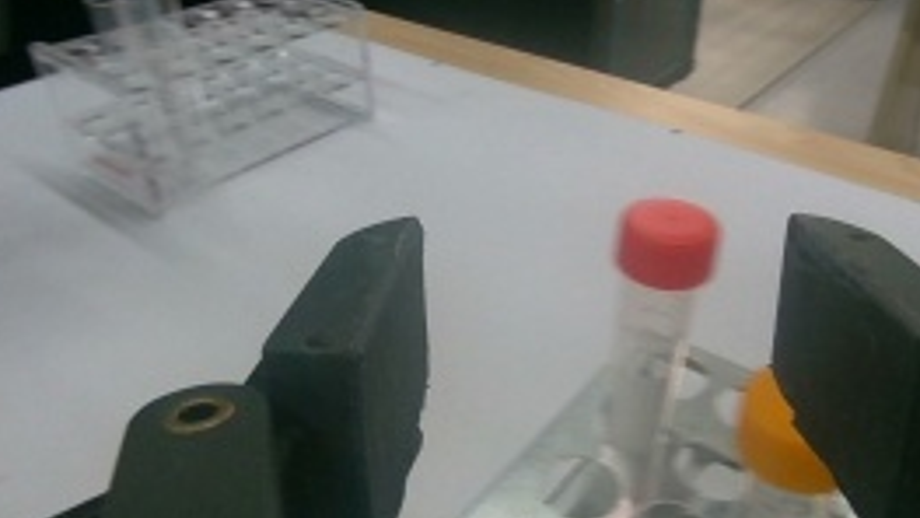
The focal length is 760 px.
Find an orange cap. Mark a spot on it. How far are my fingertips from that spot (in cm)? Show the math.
Where the fingertips would meet: at (608, 328), depth: about 11.2 cm
Orange cap: at (778, 456), depth: about 11.9 cm
Ahead = object depth - fingertip depth = 11.9 - 11.2 = 0.7 cm
Right of the fingertips: about 2.7 cm
Down from the fingertips: about 2.1 cm
Straight-line distance = sqrt(ahead^2 + right^2 + down^2) = sqrt(0.7^2 + 2.7^2 + 2.1^2) = 3.5 cm
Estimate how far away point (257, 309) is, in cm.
33.8
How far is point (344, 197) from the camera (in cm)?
41.6
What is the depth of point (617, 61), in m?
1.79
